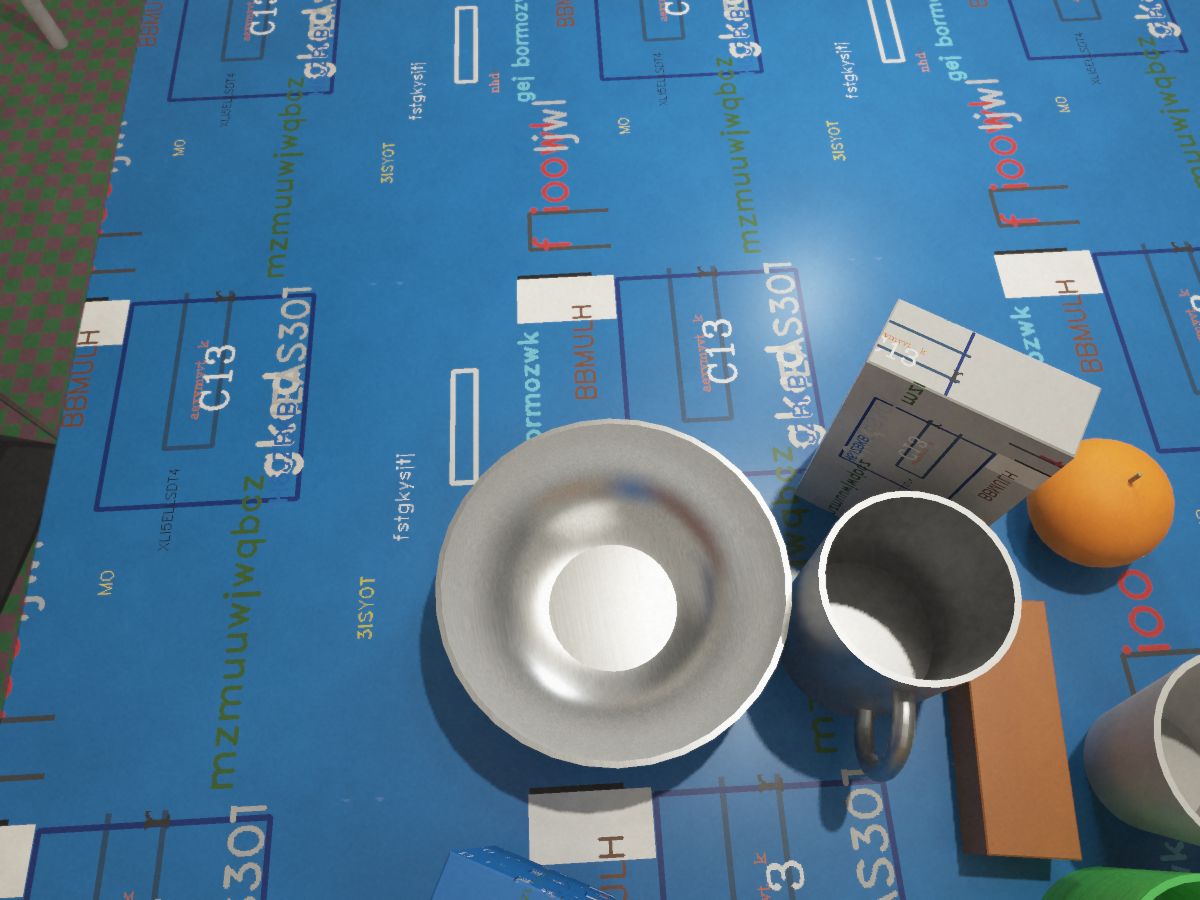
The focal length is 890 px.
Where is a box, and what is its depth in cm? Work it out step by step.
Position in the image: (947, 421)
Edge pixels: (845, 397), (1041, 484)
Size in the image = sqrt((1041 - 845)^2 + (484 - 397)^2) = 214 px
True size: about 9.3 cm
Distance from the camera = focal length * true size / size in the image = 890 * 9.3 / 214 = 38.7 cm
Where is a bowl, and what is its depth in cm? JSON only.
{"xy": [613, 593], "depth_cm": 51.4}
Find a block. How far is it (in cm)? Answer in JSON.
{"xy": [1014, 753], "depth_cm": 45.0}
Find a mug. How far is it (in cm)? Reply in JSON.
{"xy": [900, 614], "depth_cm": 50.8}
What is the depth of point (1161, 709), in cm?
40.1
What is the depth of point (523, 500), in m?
0.512
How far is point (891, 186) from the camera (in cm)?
63.3
